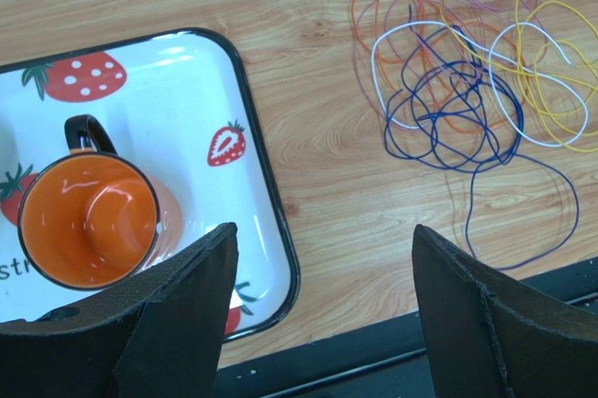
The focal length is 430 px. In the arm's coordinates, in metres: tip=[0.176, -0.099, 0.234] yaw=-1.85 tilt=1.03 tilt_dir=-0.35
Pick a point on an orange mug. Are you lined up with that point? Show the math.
Orange mug: pixel (100, 226)
Going straight down, the gripper lands at: (295, 243)
Offset right in the image ≈ -0.159 m
Offset up in the image ≈ 0.010 m
Image right, in the arm's axes = (cos(yaw), sin(yaw)) = (cos(-1.85), sin(-1.85)) = (-0.276, -0.961)
Image up, in the arm's axes = (-sin(yaw), cos(yaw)) = (0.961, -0.276)
Move = offset right × image right + offset up × image up = -0.159 × (-0.276, -0.961) + 0.010 × (0.961, -0.276) = (0.053, 0.150) m
Goal = tip + move = (0.176, -0.099) + (0.053, 0.150) = (0.229, 0.051) m
Length of the move = √(0.053² + 0.150²) = 0.159 m
Lined up (within 0.02 m)? 0.159 ≥ 0.02, so no
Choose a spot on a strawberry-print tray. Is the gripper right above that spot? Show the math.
Strawberry-print tray: pixel (159, 84)
Going straight down, the gripper lands at: (295, 243)
Offset right in the image ≈ -0.123 m
Offset up in the image ≈ 0.135 m
Image right, in the arm's axes = (cos(yaw), sin(yaw)) = (cos(-1.85), sin(-1.85)) = (-0.276, -0.961)
Image up, in the arm's axes = (-sin(yaw), cos(yaw)) = (0.961, -0.276)
Move = offset right × image right + offset up × image up = -0.123 × (-0.276, -0.961) + 0.135 × (0.961, -0.276) = (0.164, 0.081) m
Goal = tip + move = (0.176, -0.099) + (0.164, 0.081) = (0.340, -0.018) m
Length of the move = √(0.164² + 0.081²) = 0.183 m
Lined up (within 0.02 m)? 0.183 ≥ 0.02, so no
